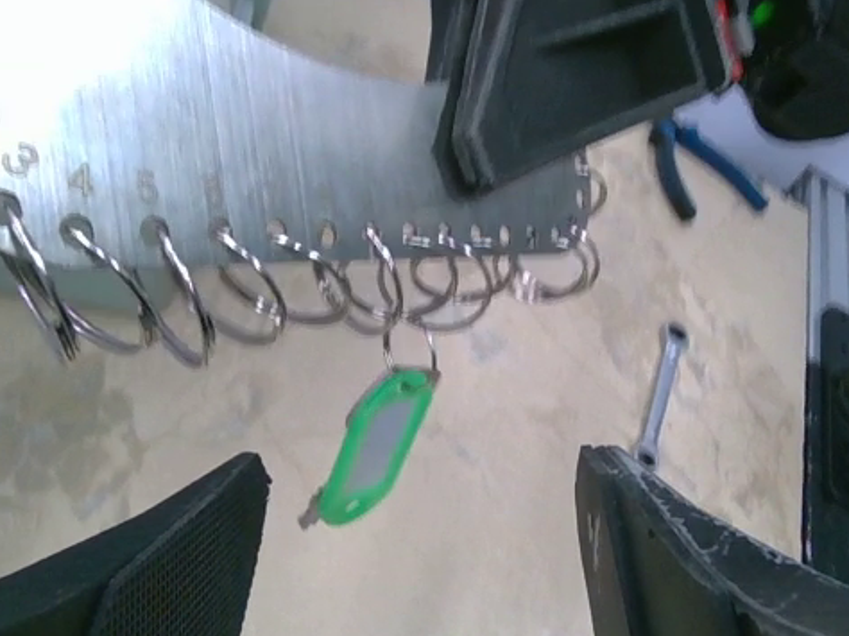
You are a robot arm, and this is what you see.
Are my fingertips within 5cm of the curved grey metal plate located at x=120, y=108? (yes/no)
No

